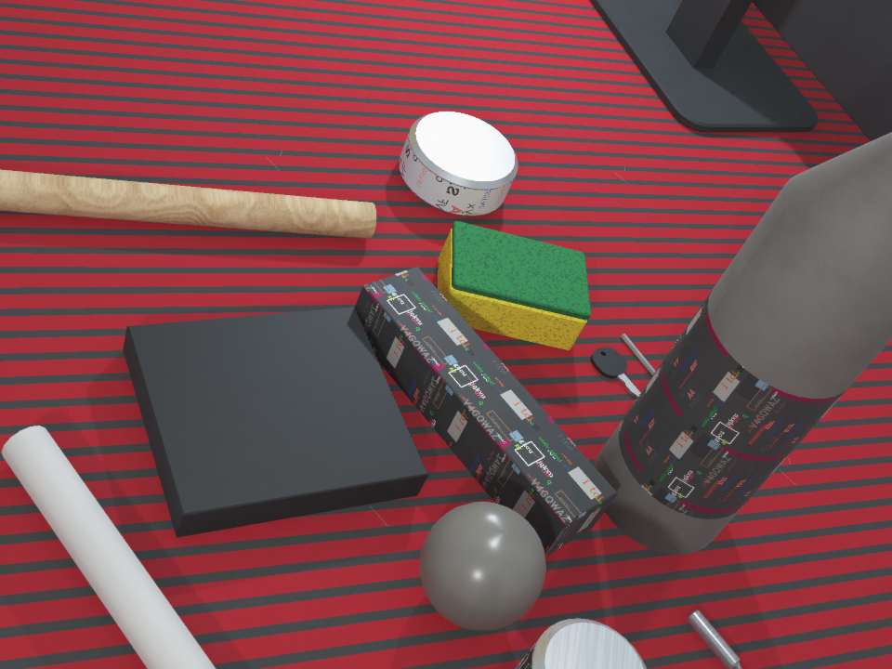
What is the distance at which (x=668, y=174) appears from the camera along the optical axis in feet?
3.20

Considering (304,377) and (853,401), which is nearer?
(304,377)

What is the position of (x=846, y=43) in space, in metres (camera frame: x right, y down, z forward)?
(0.332, -0.242, 0.961)

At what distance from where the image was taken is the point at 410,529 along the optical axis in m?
0.65

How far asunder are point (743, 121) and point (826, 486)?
1.316 ft

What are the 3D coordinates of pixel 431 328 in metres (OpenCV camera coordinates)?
(-0.009, -0.004, 0.709)

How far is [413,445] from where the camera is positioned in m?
0.67

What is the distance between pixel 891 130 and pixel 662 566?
445mm

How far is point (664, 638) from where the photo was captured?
0.66 m

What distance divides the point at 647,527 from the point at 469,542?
150 millimetres

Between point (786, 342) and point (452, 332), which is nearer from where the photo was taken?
point (786, 342)

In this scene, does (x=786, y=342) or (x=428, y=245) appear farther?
(x=428, y=245)

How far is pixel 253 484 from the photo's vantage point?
0.61 meters

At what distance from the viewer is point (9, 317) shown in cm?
66.4

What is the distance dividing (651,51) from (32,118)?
574 mm

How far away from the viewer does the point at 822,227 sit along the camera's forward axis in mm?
541

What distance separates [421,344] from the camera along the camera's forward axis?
27.47 inches
